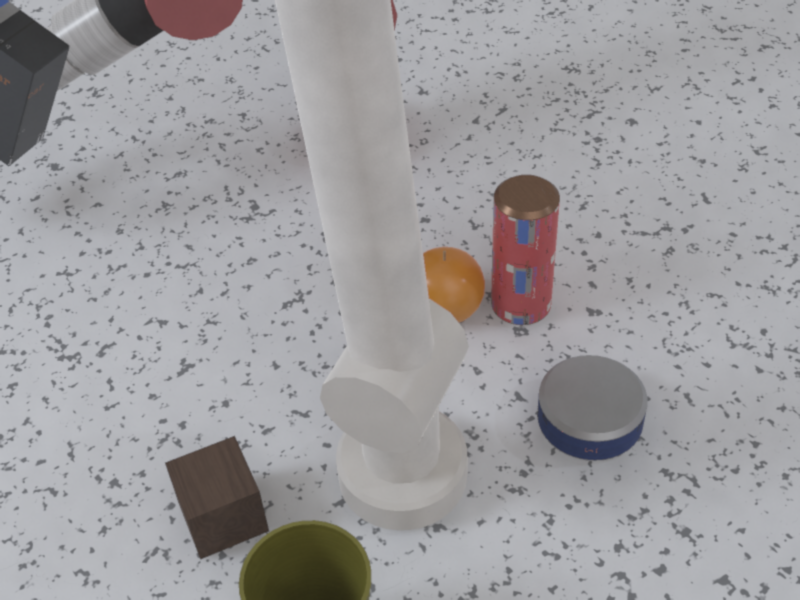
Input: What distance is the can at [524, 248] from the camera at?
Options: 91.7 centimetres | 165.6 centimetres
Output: 91.7 centimetres
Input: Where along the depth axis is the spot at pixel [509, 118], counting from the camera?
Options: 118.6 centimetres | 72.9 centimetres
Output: 118.6 centimetres
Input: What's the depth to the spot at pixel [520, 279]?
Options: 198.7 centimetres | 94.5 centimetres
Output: 94.5 centimetres
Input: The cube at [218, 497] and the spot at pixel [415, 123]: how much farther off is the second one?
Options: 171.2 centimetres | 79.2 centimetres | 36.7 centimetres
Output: 36.7 centimetres
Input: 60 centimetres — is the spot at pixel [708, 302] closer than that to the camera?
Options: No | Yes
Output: No
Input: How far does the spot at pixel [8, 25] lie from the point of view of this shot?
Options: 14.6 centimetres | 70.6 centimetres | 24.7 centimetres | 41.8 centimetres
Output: 70.6 centimetres
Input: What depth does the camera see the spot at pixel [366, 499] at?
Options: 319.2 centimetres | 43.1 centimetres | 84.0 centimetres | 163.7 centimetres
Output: 84.0 centimetres
